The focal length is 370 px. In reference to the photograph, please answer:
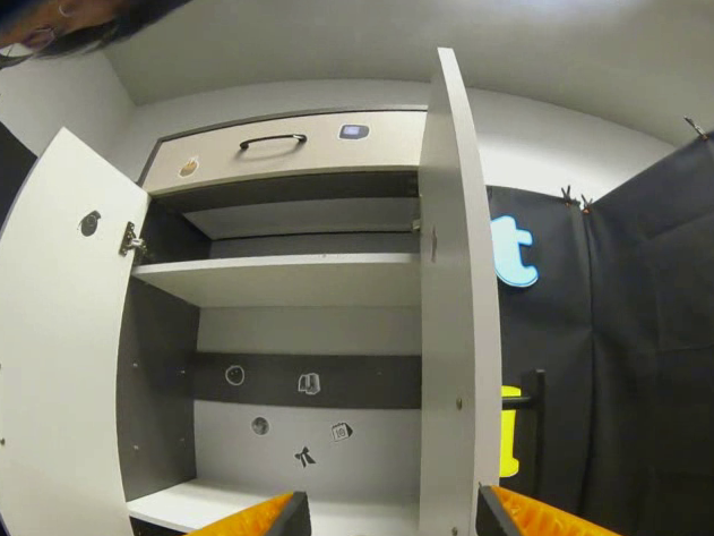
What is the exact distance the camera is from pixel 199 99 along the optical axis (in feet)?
5.806

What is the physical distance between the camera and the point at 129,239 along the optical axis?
0.520m

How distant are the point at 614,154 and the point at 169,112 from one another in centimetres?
249.6

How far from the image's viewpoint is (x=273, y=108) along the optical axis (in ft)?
5.491

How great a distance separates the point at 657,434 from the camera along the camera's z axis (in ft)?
2.041

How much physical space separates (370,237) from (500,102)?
148.1cm

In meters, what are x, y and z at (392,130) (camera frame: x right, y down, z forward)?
(0.052, -0.257, 0.556)

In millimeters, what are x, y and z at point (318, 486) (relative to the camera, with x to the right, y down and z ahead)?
(-90, 504, 619)

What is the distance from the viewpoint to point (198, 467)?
2.123 feet

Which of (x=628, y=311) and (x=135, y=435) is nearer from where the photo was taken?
(x=135, y=435)

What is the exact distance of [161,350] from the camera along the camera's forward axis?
0.611 metres

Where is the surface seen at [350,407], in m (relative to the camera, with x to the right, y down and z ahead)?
(-0.017, 0.317, 0.683)

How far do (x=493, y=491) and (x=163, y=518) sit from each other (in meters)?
0.563

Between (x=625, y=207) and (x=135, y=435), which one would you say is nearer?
(x=135, y=435)

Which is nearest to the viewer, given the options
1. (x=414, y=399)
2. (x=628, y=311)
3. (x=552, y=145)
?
(x=414, y=399)

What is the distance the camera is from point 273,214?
710mm

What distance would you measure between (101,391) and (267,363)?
0.377 meters

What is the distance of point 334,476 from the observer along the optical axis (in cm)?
62.6

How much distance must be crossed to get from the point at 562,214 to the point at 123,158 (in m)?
2.143

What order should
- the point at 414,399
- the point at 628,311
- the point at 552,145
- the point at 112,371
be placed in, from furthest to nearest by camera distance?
1. the point at 552,145
2. the point at 628,311
3. the point at 414,399
4. the point at 112,371

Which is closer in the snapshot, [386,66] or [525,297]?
[525,297]

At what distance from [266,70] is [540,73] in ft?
4.785

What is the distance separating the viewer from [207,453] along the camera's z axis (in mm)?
661
